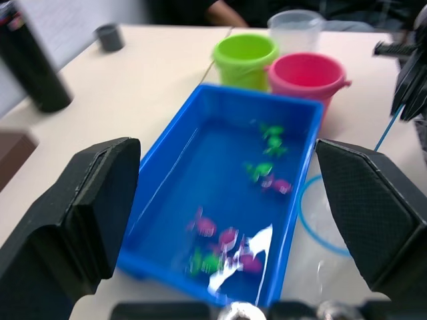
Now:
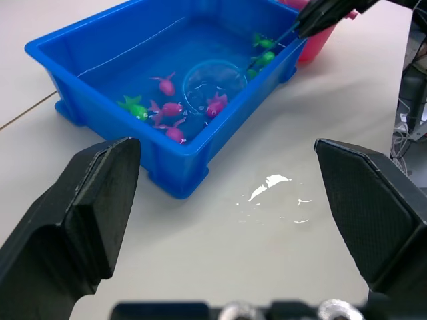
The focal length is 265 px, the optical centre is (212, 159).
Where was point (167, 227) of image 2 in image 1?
out of view
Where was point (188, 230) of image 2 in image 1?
out of view
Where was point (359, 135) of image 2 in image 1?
hidden
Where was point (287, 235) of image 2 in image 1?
out of view
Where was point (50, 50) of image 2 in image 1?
hidden
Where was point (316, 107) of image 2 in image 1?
hidden
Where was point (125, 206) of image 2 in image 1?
on the gripper
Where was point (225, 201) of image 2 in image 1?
out of view
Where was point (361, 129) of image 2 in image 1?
hidden
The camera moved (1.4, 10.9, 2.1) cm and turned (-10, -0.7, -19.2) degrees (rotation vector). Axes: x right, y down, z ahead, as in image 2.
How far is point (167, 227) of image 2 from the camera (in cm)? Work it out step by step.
Same point in image 1: out of view, so can't triangulate
Depth by eye: about 24.0 cm
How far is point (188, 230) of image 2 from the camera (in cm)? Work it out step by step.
Same point in image 1: out of view, so can't triangulate
Depth by eye: about 24.1 cm
